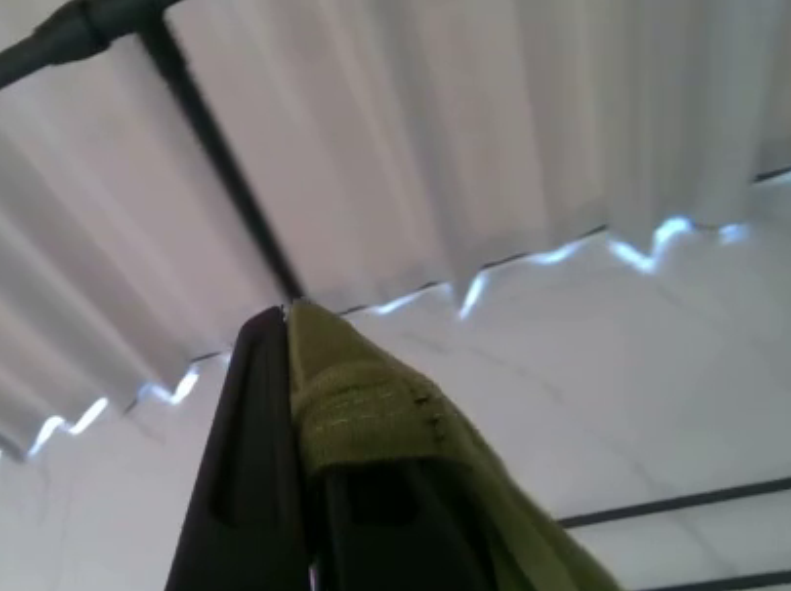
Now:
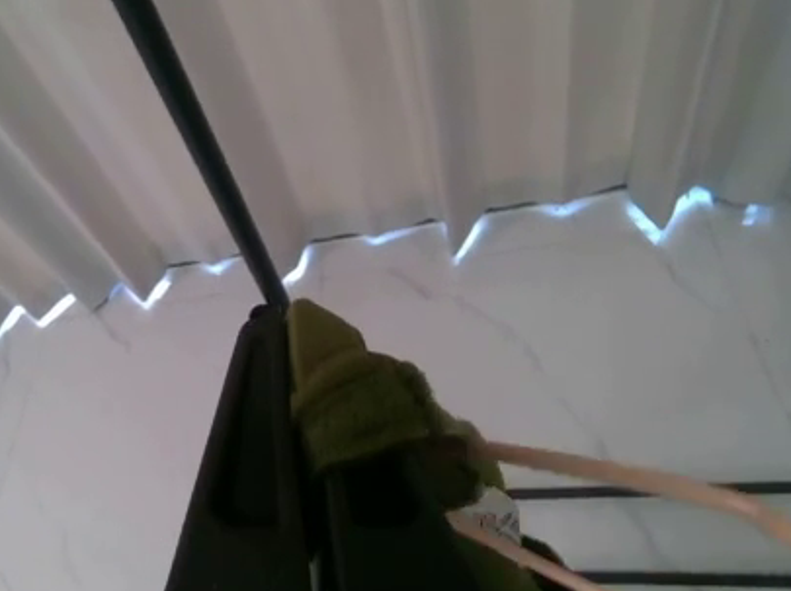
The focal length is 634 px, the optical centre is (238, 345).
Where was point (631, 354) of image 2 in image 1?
[647, 374]
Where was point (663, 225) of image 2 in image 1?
[649, 255]
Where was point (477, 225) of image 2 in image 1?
[477, 280]
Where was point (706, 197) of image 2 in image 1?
[683, 225]
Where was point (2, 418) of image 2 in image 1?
[47, 527]
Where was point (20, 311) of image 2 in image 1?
[55, 421]
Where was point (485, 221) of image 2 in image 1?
[484, 276]
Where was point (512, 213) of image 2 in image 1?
[508, 265]
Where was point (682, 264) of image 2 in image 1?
[675, 286]
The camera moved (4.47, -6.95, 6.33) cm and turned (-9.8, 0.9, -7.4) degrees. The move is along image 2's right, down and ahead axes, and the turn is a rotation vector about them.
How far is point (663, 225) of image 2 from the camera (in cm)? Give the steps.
In image 1: (649, 255)
Lens distortion: small
With the camera's turn undone = (649, 255) rotated by (9.8, -0.9, 7.4) degrees = (663, 198)
Parallax in y = 198 - 225 = -27 px
Pixels from centre = 198 - 345 = -147 px
Depth = (focal length * move down - pixels from centre * move ahead) / parallax = (634 * (-6.95) - (-147) * 6.33) / (-27) = (-4406.3 - (-930.51)) / (-27) = -3475.79 / (-27) = 128.7 cm
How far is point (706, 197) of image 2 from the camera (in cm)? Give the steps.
In image 1: (683, 225)
Lens distortion: small
With the camera's turn undone = (683, 225) rotated by (9.8, -0.9, 7.4) degrees = (705, 171)
Parallax in y = 171 - 197 = -26 px
Pixels from centre = 171 - 345 = -174 px
Depth = (focal length * move down - pixels from centre * move ahead) / parallax = (634 * (-6.95) - (-174) * 6.33) / (-26) = (-4406.3 - (-1101.42)) / (-26) = -3304.88 / (-26) = 127.1 cm
